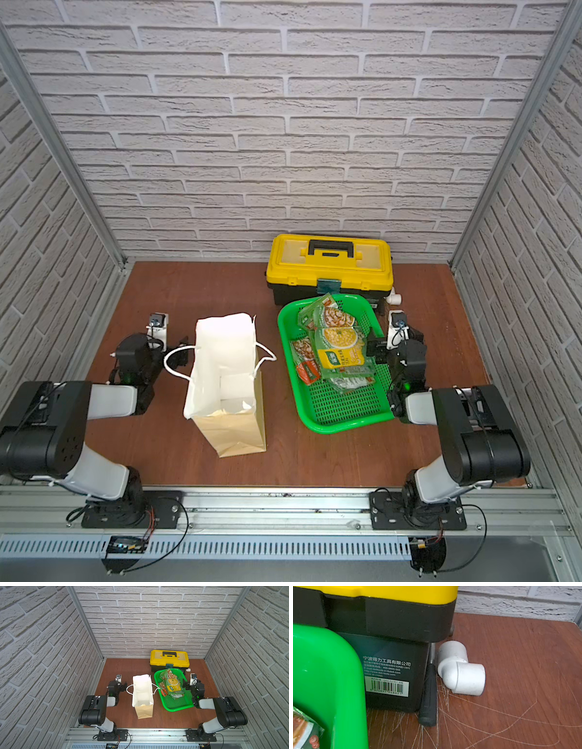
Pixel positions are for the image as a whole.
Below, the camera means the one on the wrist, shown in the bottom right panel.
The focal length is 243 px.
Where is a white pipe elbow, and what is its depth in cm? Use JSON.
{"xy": [459, 668], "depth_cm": 27.5}
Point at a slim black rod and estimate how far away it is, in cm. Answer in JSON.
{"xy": [430, 695], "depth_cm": 26.5}
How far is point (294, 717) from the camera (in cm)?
17.3
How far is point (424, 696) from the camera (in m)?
0.265
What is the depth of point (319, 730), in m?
0.178
